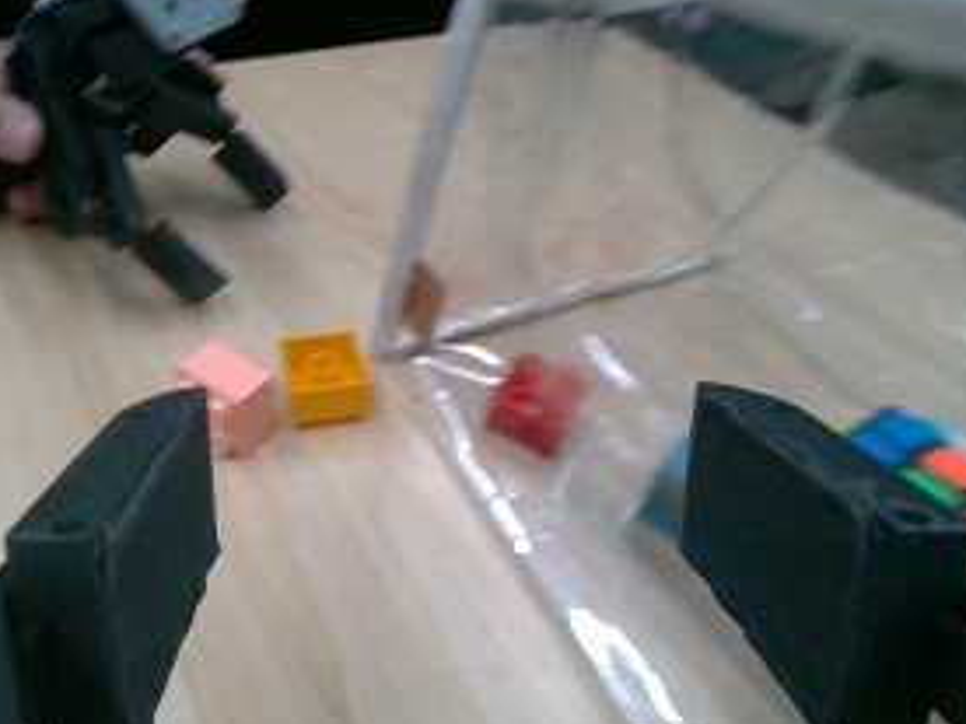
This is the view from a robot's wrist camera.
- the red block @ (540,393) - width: 3 cm
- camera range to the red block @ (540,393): 30 cm
